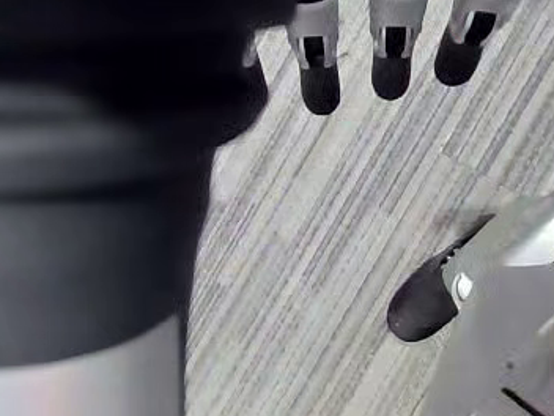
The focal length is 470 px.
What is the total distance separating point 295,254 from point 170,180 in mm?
584

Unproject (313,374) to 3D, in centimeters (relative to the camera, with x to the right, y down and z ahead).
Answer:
(4.9, 21.6, 63.1)

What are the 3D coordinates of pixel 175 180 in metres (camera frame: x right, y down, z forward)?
(-0.014, -0.004, 0.068)

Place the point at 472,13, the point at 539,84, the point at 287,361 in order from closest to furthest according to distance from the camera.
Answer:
1. the point at 472,13
2. the point at 539,84
3. the point at 287,361

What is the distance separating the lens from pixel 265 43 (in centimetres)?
67.7

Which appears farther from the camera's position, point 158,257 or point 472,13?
point 472,13

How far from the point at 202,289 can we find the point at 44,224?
64.5 centimetres

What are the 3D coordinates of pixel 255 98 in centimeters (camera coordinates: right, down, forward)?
(-0.3, -1.5, 6.6)

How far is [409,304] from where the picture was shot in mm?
563

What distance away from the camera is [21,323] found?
0.232ft

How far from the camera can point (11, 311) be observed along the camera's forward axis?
0.070 metres

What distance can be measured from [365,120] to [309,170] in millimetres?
101

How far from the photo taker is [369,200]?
0.611m

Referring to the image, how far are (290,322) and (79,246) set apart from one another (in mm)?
597

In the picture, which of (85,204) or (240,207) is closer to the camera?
(85,204)

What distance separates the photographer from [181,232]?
0.247 feet

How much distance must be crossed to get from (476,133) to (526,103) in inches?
2.68

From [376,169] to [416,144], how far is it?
0.060 metres

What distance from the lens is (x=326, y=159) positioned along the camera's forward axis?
0.635 m

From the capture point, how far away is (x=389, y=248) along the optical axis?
0.599 meters

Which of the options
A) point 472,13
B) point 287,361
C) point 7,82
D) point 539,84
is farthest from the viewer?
point 287,361

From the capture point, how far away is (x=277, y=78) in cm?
66.8

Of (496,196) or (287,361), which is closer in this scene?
(496,196)
